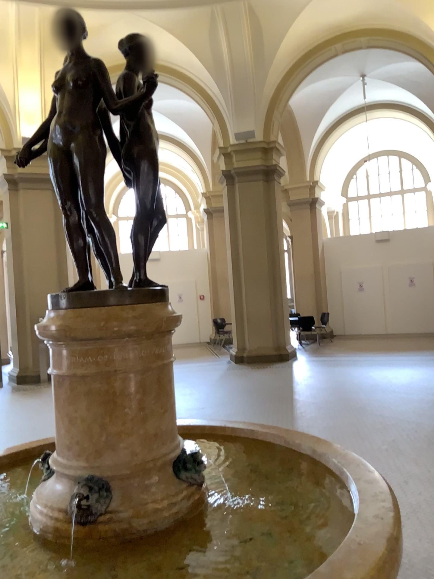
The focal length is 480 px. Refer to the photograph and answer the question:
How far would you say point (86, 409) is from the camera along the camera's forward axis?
1616 mm

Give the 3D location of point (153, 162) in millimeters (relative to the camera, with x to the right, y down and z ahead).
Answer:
(-241, -469, 1805)

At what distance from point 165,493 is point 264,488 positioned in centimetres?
55

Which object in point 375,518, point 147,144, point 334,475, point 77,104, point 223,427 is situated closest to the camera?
point 375,518

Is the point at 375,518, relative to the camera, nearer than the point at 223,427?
Yes

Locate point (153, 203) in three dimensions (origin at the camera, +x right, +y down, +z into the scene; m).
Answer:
(-0.24, -0.32, 1.83)

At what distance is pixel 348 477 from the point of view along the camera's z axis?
1798mm

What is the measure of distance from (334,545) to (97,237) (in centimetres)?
129

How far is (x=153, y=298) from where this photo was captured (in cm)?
174

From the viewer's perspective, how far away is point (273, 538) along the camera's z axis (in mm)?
1652

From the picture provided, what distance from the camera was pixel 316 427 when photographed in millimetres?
4586

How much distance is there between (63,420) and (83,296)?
1.42 ft

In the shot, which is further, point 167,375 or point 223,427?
point 223,427

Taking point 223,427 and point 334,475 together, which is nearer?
point 334,475

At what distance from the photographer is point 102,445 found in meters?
1.61

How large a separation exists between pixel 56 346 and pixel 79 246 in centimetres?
36

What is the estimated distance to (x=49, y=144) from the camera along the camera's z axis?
1.68 m

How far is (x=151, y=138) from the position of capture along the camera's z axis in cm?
178

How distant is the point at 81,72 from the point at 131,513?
1.48 meters

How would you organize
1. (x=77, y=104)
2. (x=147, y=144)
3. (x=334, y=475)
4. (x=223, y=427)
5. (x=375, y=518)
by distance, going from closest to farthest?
(x=375, y=518)
(x=77, y=104)
(x=147, y=144)
(x=334, y=475)
(x=223, y=427)

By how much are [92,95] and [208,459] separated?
1.42 meters

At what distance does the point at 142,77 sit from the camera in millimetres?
1708

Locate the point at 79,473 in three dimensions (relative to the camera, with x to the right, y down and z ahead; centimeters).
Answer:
(-47, 62, 162)
